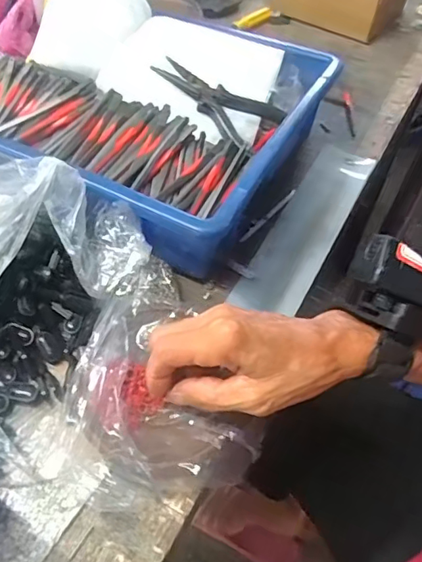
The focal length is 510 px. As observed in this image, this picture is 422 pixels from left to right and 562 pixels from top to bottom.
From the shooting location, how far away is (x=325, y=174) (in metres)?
0.51

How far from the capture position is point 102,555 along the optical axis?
301 millimetres

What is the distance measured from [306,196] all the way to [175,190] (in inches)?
5.40

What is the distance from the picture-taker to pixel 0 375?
1.163 feet

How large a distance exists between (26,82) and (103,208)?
0.17m

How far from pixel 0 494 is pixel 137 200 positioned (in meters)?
0.22

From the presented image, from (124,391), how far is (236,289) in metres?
0.13

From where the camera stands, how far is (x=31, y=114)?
446 millimetres

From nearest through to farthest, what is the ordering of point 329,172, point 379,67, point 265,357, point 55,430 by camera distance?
point 265,357
point 55,430
point 329,172
point 379,67

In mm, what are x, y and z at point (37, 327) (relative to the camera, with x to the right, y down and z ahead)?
(-130, 35, 370)

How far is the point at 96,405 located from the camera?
33.0cm

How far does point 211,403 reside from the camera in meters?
0.30

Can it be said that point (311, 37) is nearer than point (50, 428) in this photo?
No

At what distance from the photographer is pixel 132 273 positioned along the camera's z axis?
1.295ft

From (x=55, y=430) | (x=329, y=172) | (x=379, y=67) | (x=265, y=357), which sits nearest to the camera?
(x=265, y=357)

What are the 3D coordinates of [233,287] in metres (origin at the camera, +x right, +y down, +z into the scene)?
(0.016, 0.005, 0.423)

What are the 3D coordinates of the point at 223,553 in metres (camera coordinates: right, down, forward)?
(0.018, 0.453, 0.865)

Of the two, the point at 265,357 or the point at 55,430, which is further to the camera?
the point at 55,430

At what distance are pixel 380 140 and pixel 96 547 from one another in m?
0.47

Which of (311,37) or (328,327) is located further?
(311,37)

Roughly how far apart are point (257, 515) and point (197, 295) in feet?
1.79

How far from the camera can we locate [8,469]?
32.0cm

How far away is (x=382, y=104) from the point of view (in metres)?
0.60
